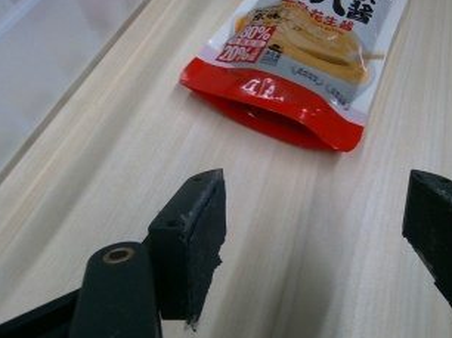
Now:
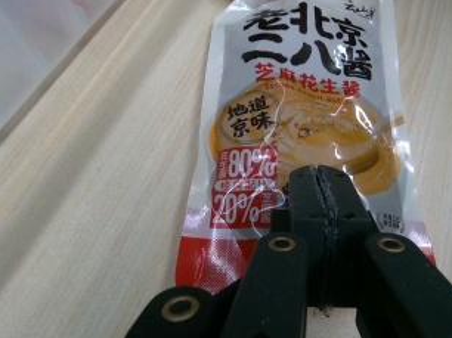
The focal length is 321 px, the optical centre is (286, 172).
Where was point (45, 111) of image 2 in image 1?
[95, 82]
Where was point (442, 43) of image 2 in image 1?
[414, 28]
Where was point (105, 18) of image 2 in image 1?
[138, 12]
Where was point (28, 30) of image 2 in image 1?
[90, 14]
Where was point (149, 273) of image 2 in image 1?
hidden
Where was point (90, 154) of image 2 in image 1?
[133, 113]
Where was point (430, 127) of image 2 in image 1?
[406, 92]
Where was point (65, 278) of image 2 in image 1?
[121, 201]
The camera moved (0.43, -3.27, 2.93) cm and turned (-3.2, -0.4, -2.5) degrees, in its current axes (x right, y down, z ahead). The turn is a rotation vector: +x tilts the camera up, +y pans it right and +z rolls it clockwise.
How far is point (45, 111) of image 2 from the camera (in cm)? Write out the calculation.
Match in image 1: (95, 82)
Lens distortion: small
Without the rotation = (95, 82) rotated by (3.2, 0.4, 2.5) degrees = (99, 54)
Parallax in y = 54 − 111 = -57 px
Pixels from centre = 54 − 172 = -118 px
Depth = (focal length × move down − pixels from centre × move ahead) / parallax = (321 × (-3.27) − (-118) × 2.93) / (-57) = (-1049.67 − (-345.74)) / (-57) = -703.93 / (-57) = 12.3 cm
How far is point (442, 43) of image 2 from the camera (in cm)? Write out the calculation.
Match in image 1: (414, 28)
Lens distortion: small
Without the rotation = (414, 28) rotated by (3.2, 0.4, 2.5) degrees = (427, 11)
Parallax in y = 11 − 43 = -32 px
Pixels from centre = 11 − 172 = -161 px
Depth = (focal length × move down − pixels from centre × move ahead) / parallax = (321 × (-3.27) − (-161) × 2.93) / (-32) = (-1049.67 − (-471.73)) / (-32) = -577.94 / (-32) = 18.1 cm
